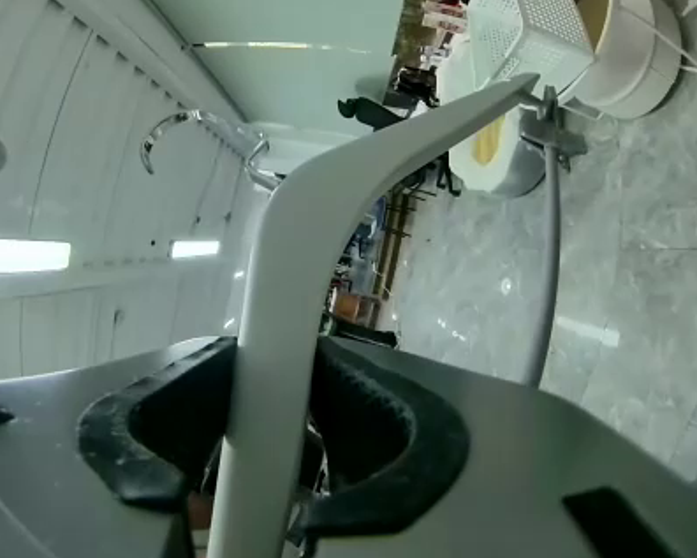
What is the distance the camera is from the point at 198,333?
14.440ft

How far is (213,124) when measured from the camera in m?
2.771

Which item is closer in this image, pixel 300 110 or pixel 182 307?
pixel 300 110

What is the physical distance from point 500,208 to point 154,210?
10.413 ft

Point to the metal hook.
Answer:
[198, 115]

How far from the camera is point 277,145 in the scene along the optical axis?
3.646 meters

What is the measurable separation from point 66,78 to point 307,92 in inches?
89.14

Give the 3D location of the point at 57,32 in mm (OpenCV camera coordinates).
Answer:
(-1787, -1475, 505)

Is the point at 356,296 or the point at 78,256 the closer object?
the point at 78,256

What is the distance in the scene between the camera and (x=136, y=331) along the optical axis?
2.584 m

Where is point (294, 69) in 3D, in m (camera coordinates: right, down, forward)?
(-0.398, -1.885, 1.879)

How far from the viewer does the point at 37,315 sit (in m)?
1.204

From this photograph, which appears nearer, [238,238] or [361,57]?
[361,57]

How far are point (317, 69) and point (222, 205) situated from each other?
291.5cm

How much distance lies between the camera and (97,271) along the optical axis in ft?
5.441

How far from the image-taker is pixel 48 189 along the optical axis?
1.006m

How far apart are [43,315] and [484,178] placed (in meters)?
3.270

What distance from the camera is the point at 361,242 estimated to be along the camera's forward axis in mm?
5523
